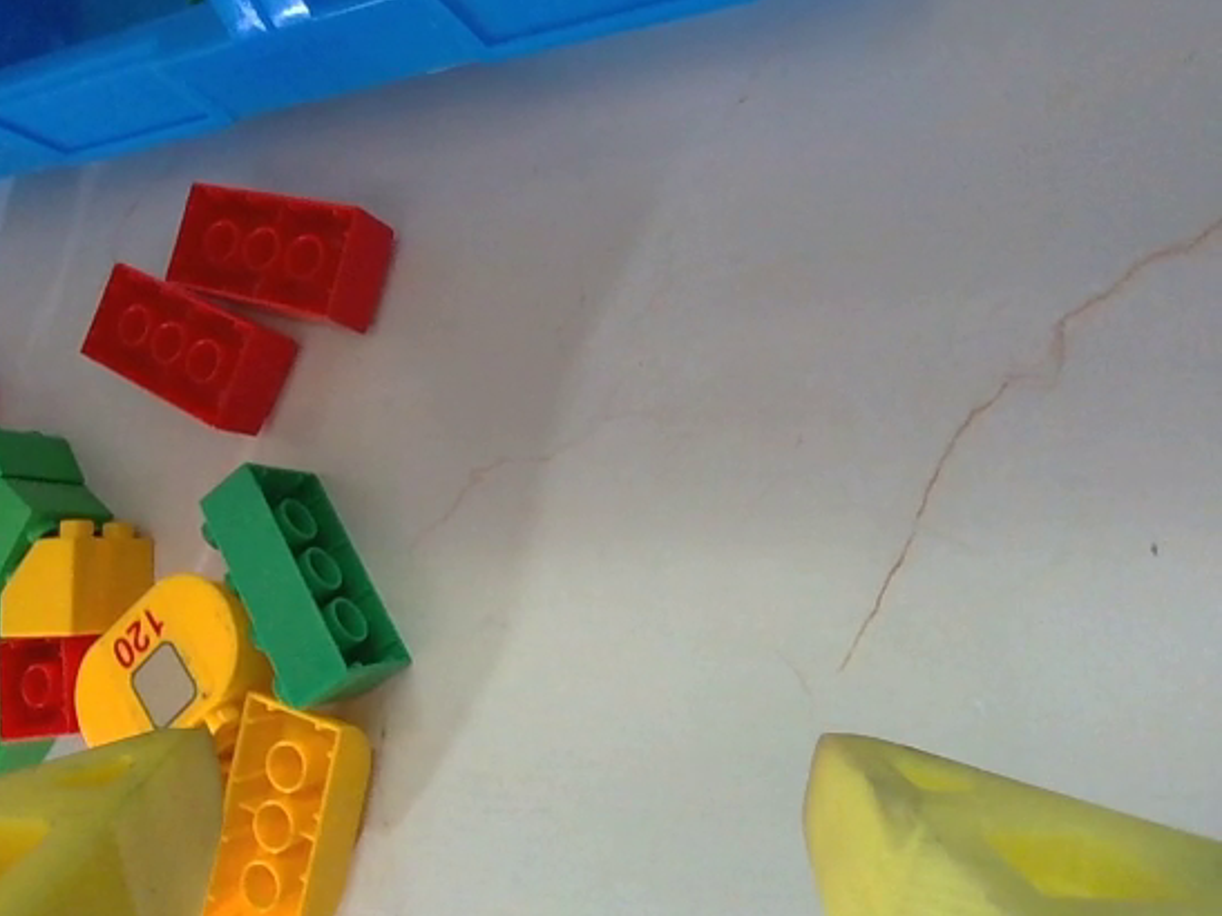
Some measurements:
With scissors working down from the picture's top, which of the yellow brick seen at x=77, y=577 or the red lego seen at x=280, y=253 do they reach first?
the red lego
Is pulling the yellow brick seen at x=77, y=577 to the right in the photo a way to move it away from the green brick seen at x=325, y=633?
no
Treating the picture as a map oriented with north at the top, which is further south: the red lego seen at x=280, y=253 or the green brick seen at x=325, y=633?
the green brick
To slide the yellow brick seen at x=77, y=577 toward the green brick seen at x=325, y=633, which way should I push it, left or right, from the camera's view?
right
